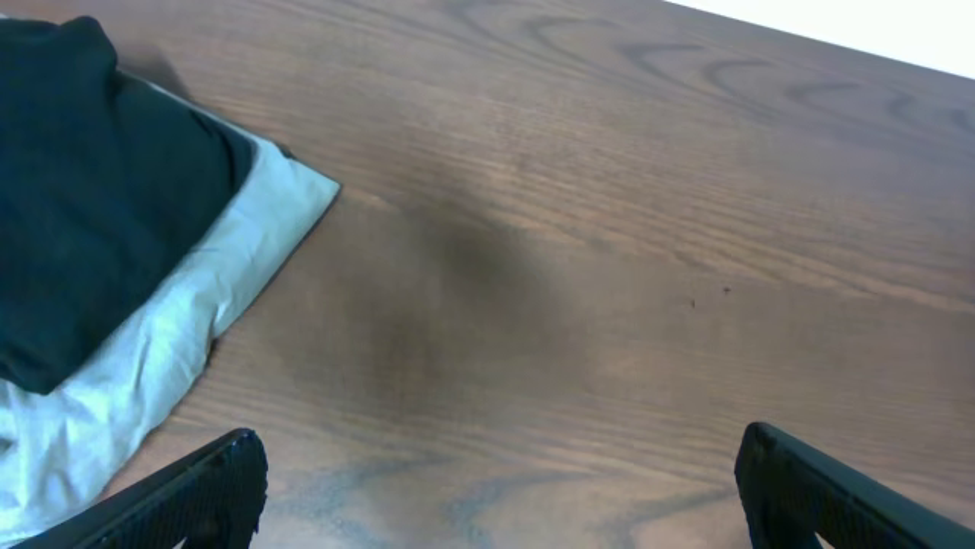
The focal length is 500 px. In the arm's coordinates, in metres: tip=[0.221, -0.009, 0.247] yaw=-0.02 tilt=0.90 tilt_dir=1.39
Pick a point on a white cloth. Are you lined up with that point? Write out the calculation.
White cloth: pixel (72, 432)
Spot straight below the gripper: (409, 484)
Gap right in the image ≈ -0.180 m
Gap up in the image ≈ 0.020 m
Image right, in the arm's axes = (cos(yaw), sin(yaw)) = (cos(-0.02), sin(-0.02)) = (1.000, -0.020)
Image up, in the arm's axes = (-sin(yaw), cos(yaw)) = (0.020, 1.000)
Move = gap right × image right + gap up × image up = -0.180 × (1.000, -0.020) + 0.020 × (0.020, 1.000) = (-0.180, 0.024) m
Goal = tip + move = (0.221, -0.009) + (-0.180, 0.024) = (0.041, 0.015) m
Length of the move = √((-0.180)² + 0.024²) = 0.182 m
Lined up (within 0.02 m)? 0.182 ≥ 0.02, so no
